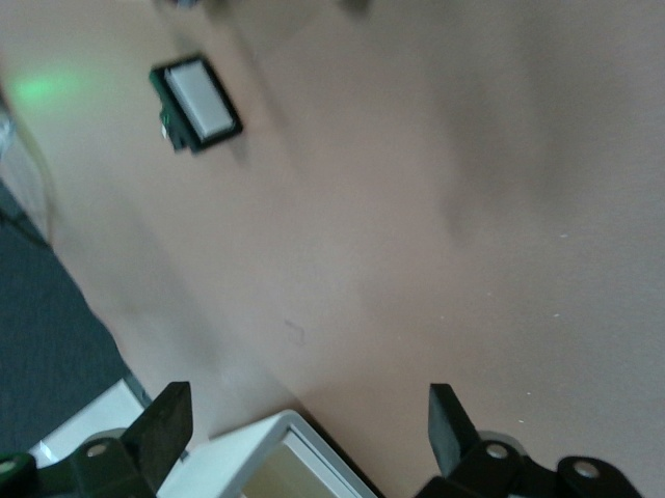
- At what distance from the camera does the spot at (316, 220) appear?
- 25.0cm.
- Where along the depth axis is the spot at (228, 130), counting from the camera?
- 23.7cm.
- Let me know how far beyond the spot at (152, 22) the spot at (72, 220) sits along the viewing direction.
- 26.1cm.
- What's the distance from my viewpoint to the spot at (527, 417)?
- 23.2cm.
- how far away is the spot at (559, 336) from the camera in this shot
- 19.3cm.
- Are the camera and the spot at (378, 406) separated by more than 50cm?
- No.
